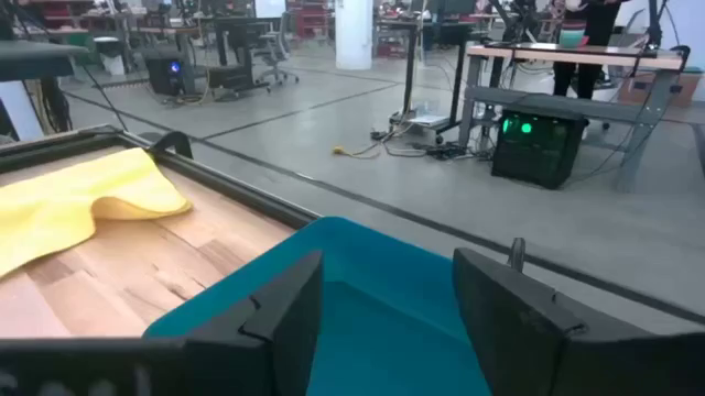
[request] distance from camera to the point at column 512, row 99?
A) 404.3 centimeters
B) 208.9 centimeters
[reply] B
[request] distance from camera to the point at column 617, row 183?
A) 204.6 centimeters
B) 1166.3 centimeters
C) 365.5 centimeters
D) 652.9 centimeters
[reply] A
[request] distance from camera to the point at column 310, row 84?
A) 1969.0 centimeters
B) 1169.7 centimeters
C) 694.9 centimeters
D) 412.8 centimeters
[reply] D
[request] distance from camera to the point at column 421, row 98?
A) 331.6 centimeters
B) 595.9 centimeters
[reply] A
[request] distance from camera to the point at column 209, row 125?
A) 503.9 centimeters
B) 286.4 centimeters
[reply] B
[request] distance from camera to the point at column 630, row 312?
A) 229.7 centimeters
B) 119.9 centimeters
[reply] B
